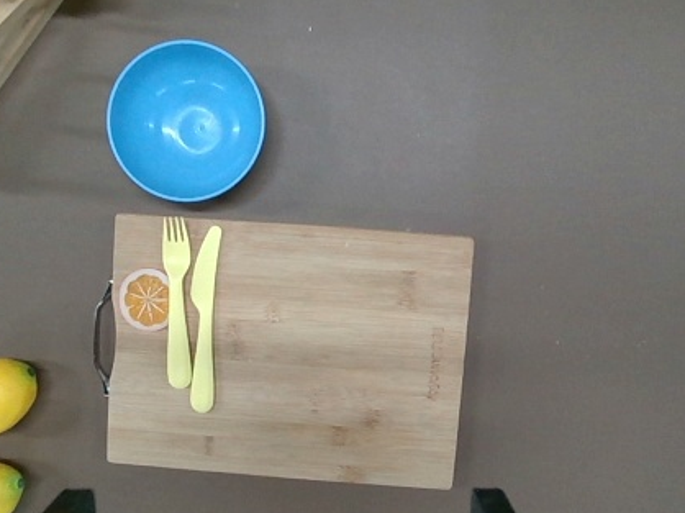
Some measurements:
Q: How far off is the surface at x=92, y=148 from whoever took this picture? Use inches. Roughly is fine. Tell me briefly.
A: Its depth is about 23 in.
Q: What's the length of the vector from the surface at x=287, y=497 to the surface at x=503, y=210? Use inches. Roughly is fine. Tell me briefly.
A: Looks like 13 in.
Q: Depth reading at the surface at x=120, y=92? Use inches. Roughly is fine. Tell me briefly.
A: Maybe 21 in.
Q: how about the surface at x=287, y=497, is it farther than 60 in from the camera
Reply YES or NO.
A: NO.
